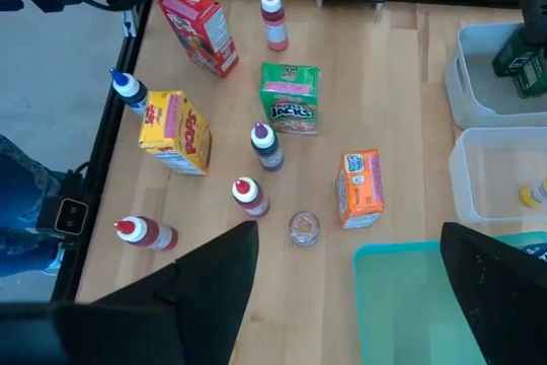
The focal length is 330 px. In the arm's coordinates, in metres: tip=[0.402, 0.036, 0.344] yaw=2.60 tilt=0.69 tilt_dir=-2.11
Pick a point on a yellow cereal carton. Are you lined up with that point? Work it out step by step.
Yellow cereal carton: pixel (174, 133)
Spot straight below the gripper: (329, 278)
Gap right in the image ≈ -0.181 m
Gap up in the image ≈ 0.153 m
Image right, in the arm's axes = (cos(yaw), sin(yaw)) = (cos(2.60), sin(2.60)) = (-0.857, 0.516)
Image up, in the arm's axes = (-sin(yaw), cos(yaw)) = (-0.516, -0.857)
Move = gap right × image right + gap up × image up = -0.181 × (-0.857, 0.516) + 0.153 × (-0.516, -0.857) = (0.076, -0.225) m
Target = tip + move = (0.402, 0.036) + (0.076, -0.225) = (0.478, -0.189) m
Distance to move = √(0.076² + (-0.225)²) = 0.237 m
Lined up (within 0.02 m)? 0.237 ≥ 0.02, so no
